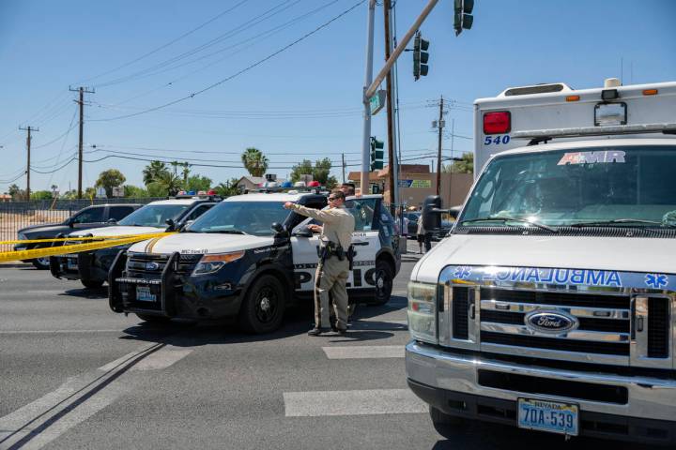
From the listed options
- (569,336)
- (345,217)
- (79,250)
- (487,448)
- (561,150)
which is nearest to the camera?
(569,336)

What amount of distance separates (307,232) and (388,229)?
240 cm

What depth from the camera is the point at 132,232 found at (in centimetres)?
1202

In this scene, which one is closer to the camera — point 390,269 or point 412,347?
point 412,347

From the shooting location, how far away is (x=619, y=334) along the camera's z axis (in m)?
3.49

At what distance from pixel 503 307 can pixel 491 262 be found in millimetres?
294

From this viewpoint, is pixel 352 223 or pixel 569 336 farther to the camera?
pixel 352 223

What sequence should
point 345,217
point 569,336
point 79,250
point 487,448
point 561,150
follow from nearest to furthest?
point 569,336 < point 487,448 < point 561,150 < point 345,217 < point 79,250

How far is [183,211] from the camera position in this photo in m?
12.8

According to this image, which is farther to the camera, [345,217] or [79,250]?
[79,250]

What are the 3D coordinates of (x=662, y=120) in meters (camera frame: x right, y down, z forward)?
(3.09, -1.00, 5.99)

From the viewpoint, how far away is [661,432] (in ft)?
11.0

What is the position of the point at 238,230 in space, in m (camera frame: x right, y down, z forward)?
(-1.38, 0.07, 8.80)

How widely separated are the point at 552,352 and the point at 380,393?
2.36m

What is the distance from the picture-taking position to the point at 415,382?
4094 mm

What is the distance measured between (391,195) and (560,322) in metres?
23.9

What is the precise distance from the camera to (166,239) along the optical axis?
27.7ft

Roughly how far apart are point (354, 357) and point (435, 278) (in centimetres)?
320

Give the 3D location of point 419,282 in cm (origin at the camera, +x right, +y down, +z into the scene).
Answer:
(53, 38, 414)

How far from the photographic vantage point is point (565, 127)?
634 centimetres

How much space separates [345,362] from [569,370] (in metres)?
3.48

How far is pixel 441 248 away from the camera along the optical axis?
450cm

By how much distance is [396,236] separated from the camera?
1110cm
